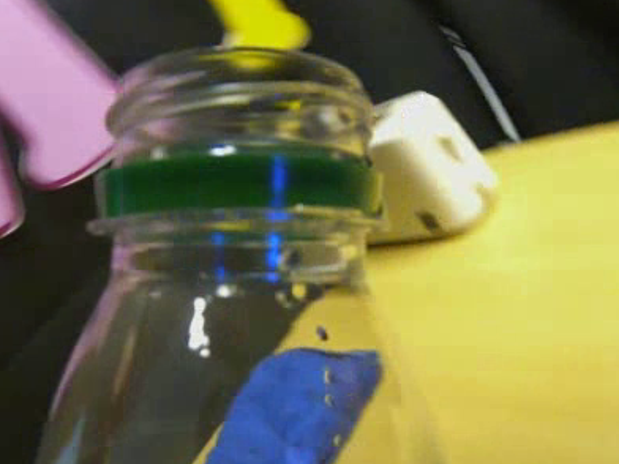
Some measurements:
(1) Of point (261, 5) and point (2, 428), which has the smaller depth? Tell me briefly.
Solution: Point (2, 428) sits closer.
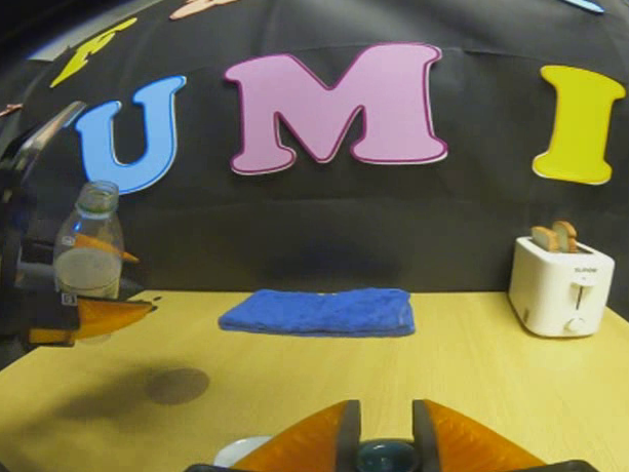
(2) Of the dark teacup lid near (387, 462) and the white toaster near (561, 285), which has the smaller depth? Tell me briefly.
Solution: The dark teacup lid sits closer.
